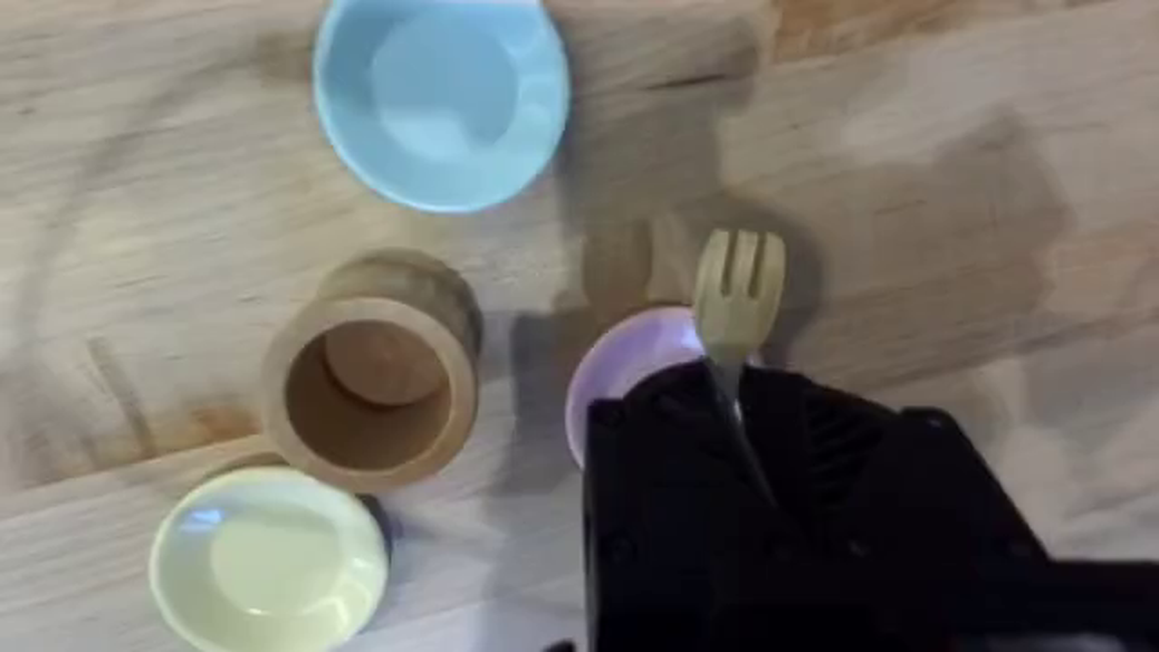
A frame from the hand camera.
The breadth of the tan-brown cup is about five centimetres.
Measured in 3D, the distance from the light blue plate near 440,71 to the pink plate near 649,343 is twelve centimetres.
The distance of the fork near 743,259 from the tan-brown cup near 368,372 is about thirteen centimetres.
